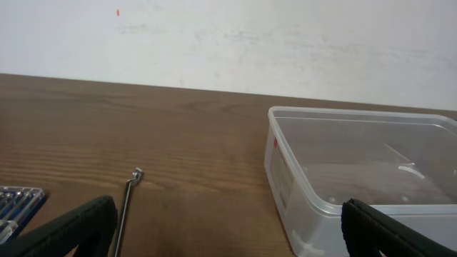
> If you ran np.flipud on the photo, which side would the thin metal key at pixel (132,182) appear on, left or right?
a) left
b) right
a
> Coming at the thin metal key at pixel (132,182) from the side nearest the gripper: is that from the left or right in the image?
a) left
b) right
b
